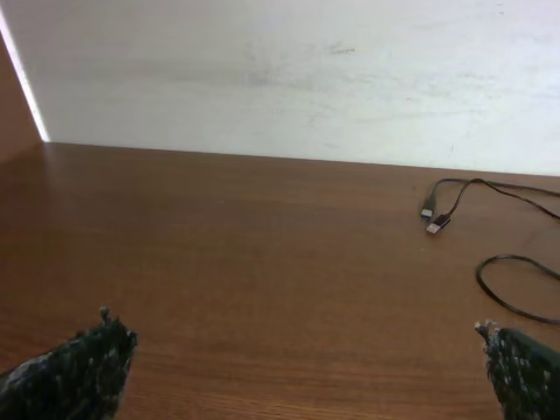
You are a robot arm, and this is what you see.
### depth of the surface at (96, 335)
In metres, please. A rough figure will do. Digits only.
0.09

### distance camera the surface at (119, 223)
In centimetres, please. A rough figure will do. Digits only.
46

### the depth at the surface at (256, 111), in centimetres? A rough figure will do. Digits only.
61

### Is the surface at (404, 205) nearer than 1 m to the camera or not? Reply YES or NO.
YES

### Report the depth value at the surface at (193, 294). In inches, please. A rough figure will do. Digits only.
14

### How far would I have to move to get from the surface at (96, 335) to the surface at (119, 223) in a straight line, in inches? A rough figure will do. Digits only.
16

